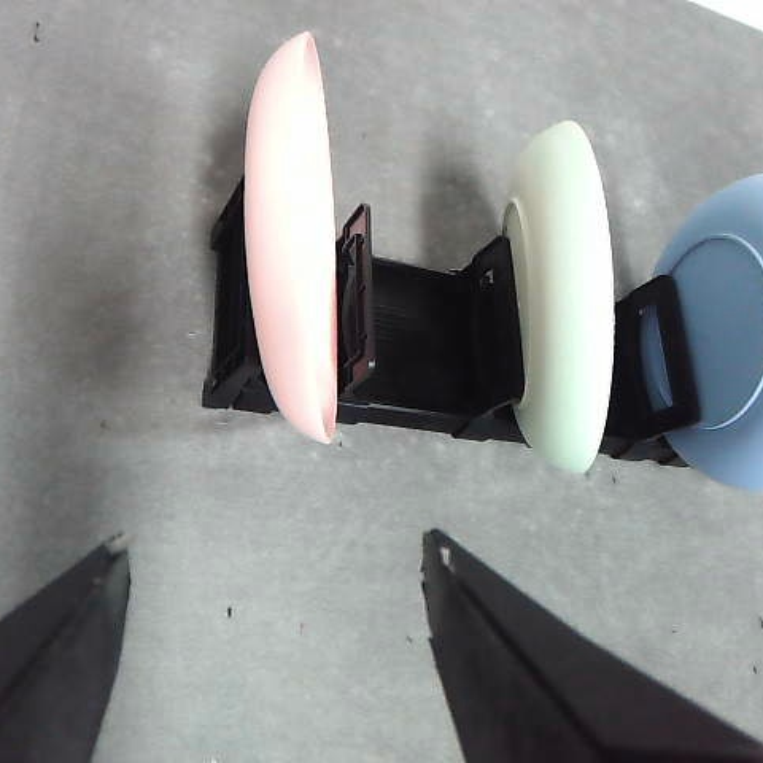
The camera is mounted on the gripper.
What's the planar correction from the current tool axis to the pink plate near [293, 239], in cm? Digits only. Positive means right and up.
0.5, 2.5
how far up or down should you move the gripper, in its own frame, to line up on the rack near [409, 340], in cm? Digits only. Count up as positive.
-7.2
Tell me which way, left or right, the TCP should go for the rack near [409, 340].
right
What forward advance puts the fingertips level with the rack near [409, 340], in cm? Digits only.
35.6
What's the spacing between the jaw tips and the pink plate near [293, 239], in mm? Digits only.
182
